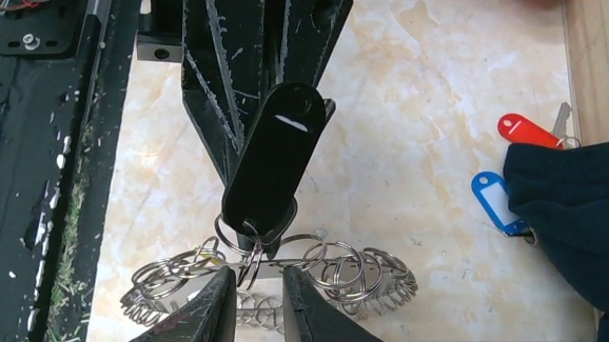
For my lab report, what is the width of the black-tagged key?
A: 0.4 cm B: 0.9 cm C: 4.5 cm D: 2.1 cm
D

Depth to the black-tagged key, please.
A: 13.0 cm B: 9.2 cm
A

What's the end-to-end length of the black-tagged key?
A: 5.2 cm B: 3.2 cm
A

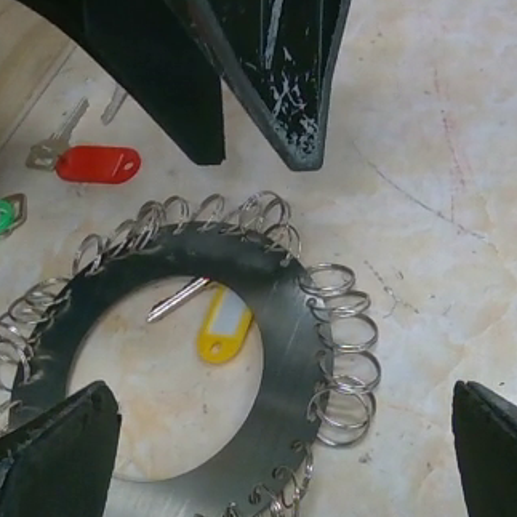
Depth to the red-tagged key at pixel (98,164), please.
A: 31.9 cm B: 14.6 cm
A

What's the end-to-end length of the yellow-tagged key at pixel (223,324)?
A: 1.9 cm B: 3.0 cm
B

